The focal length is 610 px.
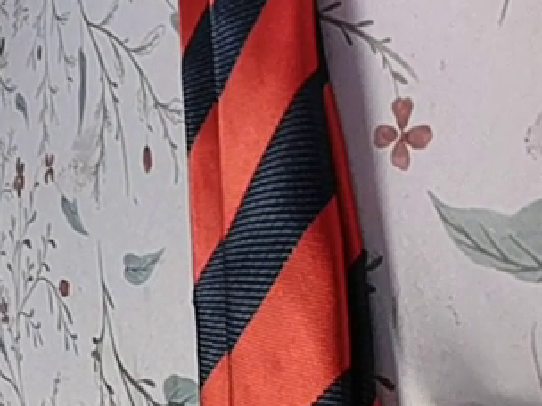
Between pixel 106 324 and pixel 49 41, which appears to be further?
pixel 49 41

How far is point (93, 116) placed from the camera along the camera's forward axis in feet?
0.712

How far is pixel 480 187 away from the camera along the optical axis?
97 mm

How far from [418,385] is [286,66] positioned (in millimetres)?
66

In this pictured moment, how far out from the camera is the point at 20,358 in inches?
11.18

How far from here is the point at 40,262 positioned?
0.260 metres

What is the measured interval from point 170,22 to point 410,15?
0.090 meters

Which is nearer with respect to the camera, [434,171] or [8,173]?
[434,171]

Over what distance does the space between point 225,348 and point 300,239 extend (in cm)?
3.4

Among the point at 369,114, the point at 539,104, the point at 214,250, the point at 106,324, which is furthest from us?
the point at 106,324

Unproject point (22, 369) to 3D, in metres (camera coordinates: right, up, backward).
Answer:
(-0.123, -0.087, -0.283)

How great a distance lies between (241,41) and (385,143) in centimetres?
4.1

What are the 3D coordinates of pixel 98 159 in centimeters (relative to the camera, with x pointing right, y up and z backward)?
(-6.2, 1.5, -21.2)

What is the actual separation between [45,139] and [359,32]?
7.32 inches

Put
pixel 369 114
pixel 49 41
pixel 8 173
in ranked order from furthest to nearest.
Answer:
pixel 8 173 > pixel 49 41 > pixel 369 114

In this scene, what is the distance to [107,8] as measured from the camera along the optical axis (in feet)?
0.695

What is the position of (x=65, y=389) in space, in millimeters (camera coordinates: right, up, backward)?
(-83, -79, -235)

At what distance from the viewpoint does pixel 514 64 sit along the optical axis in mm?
92

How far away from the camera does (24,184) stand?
283 mm

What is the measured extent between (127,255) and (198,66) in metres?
0.073

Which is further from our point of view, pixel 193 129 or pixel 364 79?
pixel 193 129

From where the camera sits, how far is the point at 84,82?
22.6 cm

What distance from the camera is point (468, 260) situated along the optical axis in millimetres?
99
